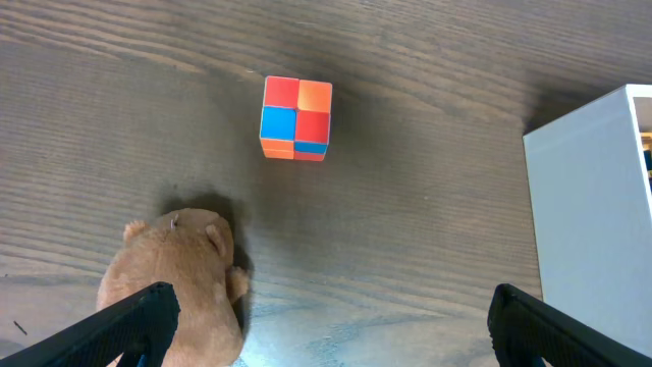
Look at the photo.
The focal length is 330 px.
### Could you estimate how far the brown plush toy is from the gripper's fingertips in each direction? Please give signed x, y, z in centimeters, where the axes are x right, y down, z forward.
(-8.7, 0.5, 9.6)

